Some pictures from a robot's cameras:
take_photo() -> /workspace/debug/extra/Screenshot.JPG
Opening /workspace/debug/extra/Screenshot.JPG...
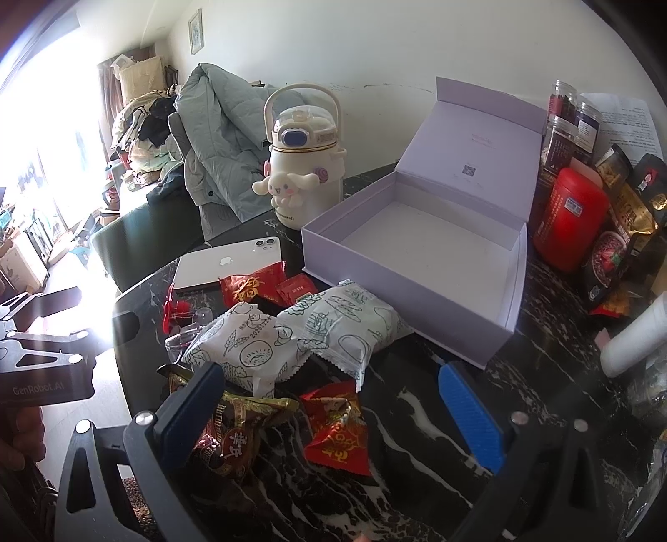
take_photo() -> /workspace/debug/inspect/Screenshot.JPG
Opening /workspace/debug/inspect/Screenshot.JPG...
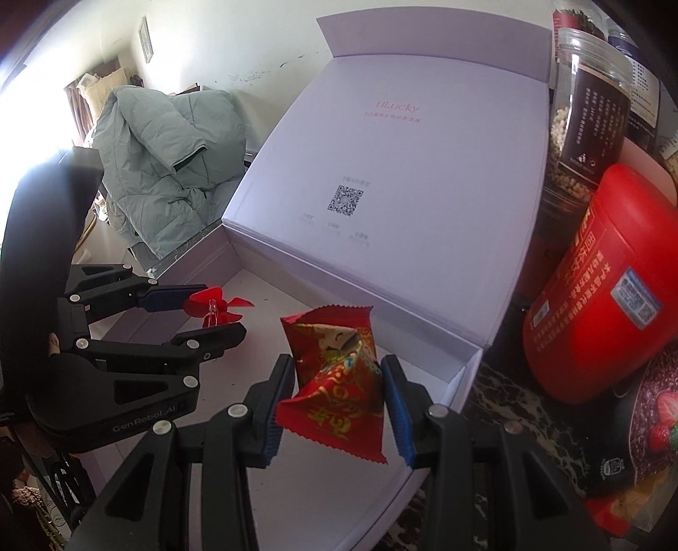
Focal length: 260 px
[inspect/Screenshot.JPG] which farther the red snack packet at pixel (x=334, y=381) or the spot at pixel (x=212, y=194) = spot at pixel (x=212, y=194)
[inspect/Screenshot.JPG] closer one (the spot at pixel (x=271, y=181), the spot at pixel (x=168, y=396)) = spot at pixel (x=168, y=396)
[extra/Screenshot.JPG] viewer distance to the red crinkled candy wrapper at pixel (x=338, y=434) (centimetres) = 15.1
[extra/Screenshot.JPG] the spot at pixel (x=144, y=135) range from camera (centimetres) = 137.9
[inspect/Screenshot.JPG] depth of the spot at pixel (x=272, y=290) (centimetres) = 23.0
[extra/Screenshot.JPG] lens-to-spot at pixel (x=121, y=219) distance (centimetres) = 72.7
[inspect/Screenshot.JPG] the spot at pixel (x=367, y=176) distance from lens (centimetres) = 15.6
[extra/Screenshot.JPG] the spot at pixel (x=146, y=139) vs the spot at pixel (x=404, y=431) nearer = spot at pixel (x=404, y=431)
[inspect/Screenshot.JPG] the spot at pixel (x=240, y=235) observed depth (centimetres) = 20.2
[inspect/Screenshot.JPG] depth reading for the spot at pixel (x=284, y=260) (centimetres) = 18.3
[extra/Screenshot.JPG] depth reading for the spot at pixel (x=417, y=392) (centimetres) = 19.8
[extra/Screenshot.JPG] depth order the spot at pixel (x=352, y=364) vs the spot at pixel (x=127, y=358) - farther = spot at pixel (x=127, y=358)
